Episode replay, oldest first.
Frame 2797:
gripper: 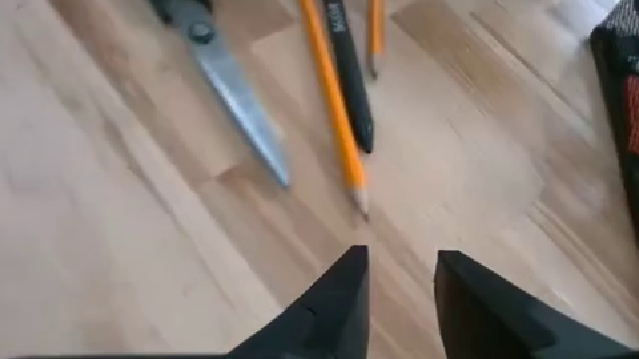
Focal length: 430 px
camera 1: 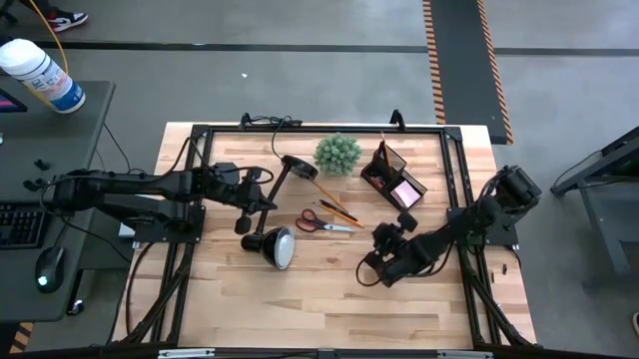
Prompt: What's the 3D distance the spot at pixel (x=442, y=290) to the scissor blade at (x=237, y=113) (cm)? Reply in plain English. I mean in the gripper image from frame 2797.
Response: It comes to 11.9 cm.

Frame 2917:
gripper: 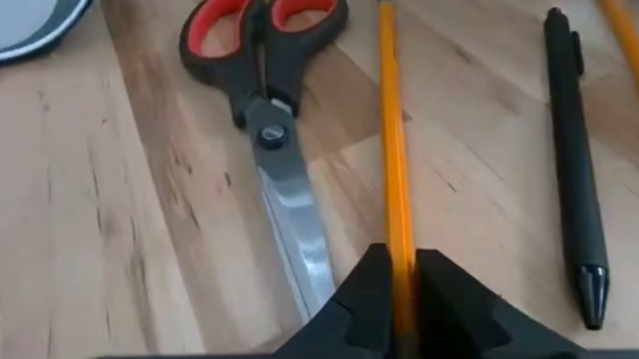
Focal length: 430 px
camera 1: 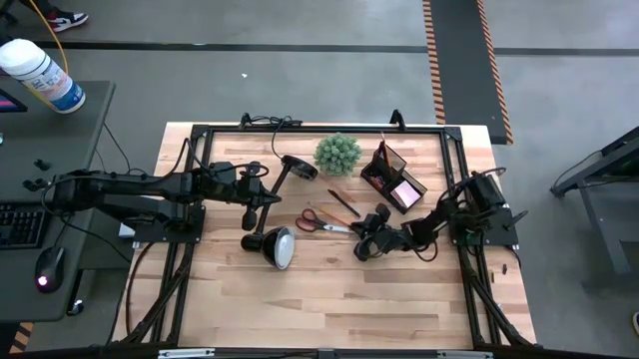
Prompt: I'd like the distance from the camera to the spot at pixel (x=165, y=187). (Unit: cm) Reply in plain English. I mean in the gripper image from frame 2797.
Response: It's about 16.4 cm away.

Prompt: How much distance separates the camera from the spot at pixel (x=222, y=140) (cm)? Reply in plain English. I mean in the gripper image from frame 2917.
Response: It's roughly 15.7 cm from the lens.

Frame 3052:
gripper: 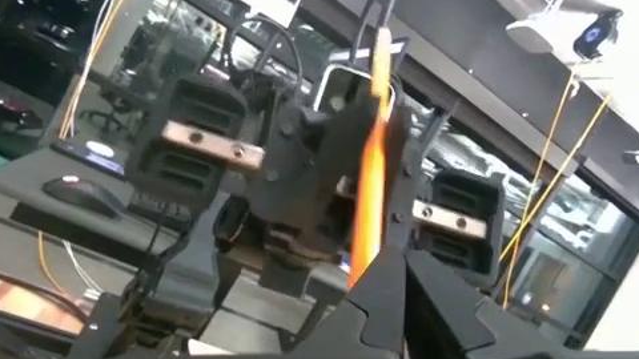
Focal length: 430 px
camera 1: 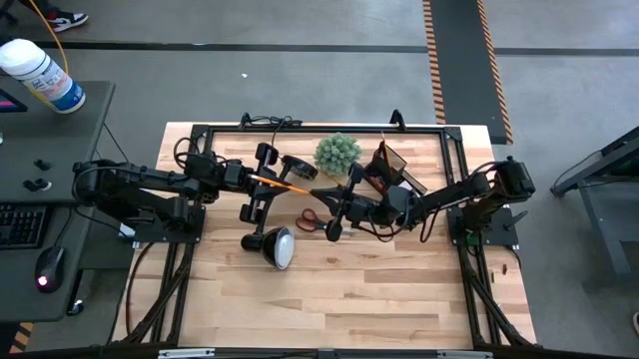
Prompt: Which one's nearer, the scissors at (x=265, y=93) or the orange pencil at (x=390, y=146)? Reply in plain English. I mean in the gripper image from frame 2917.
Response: Should be the orange pencil.

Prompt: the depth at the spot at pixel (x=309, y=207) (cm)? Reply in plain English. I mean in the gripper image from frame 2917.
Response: Estimated at 12.7 cm.

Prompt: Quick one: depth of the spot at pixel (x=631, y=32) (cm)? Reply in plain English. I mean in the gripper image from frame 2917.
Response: 16.5 cm from the camera.

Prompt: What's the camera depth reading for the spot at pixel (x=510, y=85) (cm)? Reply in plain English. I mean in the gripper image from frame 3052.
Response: Maybe 358.0 cm.

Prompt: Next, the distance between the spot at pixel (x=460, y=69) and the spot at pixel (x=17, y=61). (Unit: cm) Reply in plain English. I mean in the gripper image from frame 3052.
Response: Around 319.6 cm, point to point.

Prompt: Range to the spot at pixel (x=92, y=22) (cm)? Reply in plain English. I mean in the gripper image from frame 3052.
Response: Looks like 317.7 cm.

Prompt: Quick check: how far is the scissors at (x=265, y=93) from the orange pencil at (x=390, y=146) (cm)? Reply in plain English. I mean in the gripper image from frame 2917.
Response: 5.6 cm

